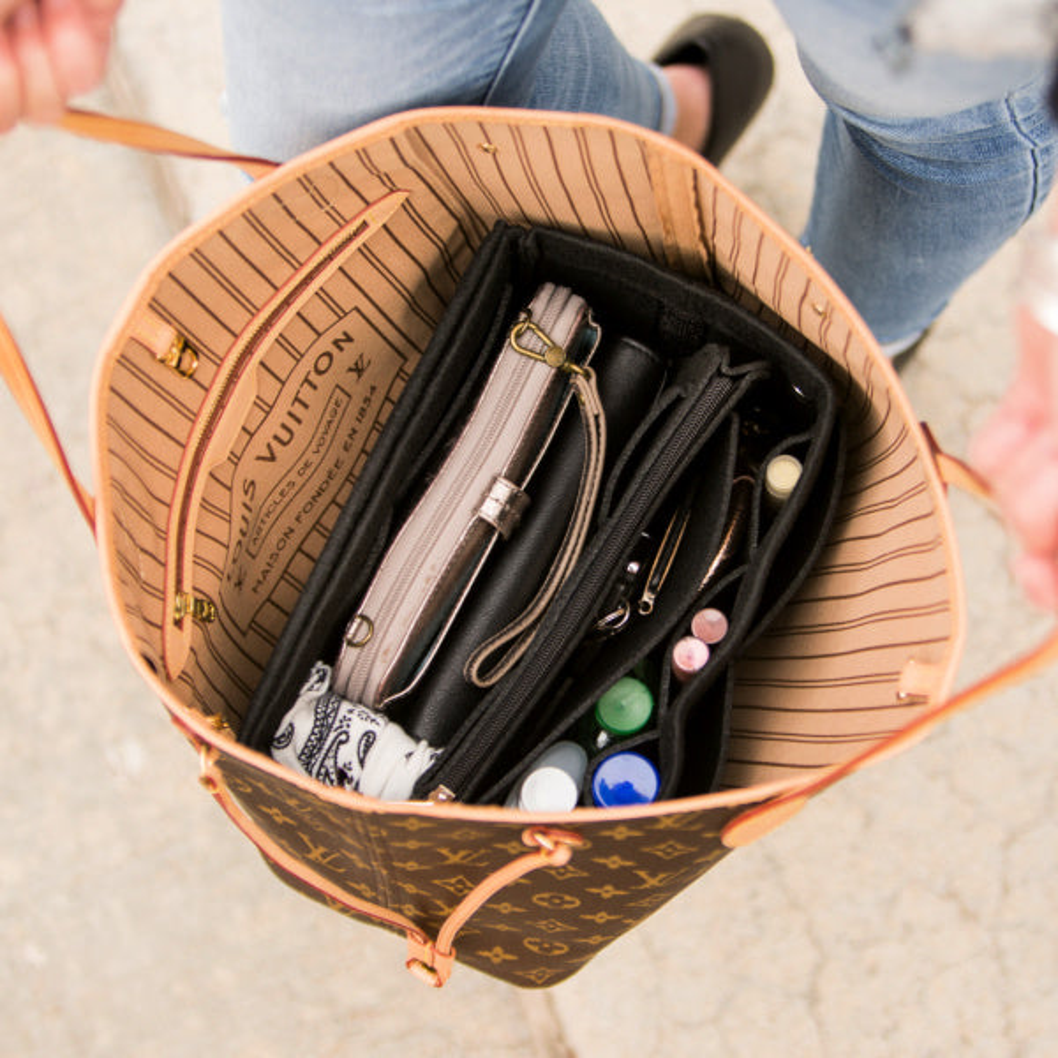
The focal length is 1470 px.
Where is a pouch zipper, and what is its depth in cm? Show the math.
Pixel: (212, 420)
Opposite edges: (166, 670), (385, 194)
Span in the image = sqrt((385 - 166)^2 + (670 - 194)^2) = 524 px
Physical span ≈ 21.9 cm
Distance from the camera = focal length * physical span / span in the image = 1470 * 21.9 / 524 = 61.4 cm
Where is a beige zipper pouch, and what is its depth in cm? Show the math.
Pixel: (475, 499)
Opposite edges: (358, 700), (584, 302)
Span in the image = sqrt((584 - 358)^2 + (700 - 302)^2) = 458 px
Physical span ≈ 19.6 cm
Distance from the camera = focal length * physical span / span in the image = 1470 * 19.6 / 458 = 62.9 cm
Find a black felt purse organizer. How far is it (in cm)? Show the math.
Pixel: (658, 468)
Opposite edges: (420, 796), (743, 309)
Span in the image = sqrt((743 - 420)^2 + (796 - 309)^2) = 584 px
Physical span ≈ 24.8 cm
Distance from the camera = focal length * physical span / span in the image = 1470 * 24.8 / 584 = 62.4 cm
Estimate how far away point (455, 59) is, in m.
0.597
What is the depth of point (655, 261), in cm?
64.3
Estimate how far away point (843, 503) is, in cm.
62.1
